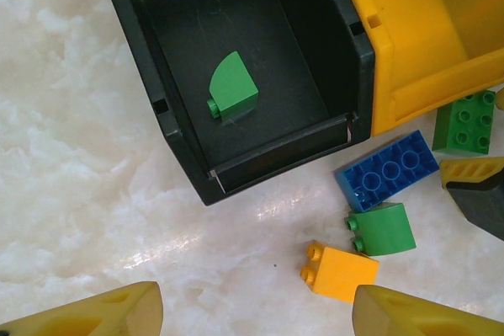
**Question:** Leave the rightmost of the two items and take the other. Which one gets taken, the blue lego located at (368, 181) or the sloped green lego located at (233, 90)?
**Answer:** The sloped green lego

**Question:** In a horizontally flipped copy of this image, which side of the sloped green lego located at (233, 90) would the blue lego located at (368, 181) be on, left or right?
**Answer:** Left

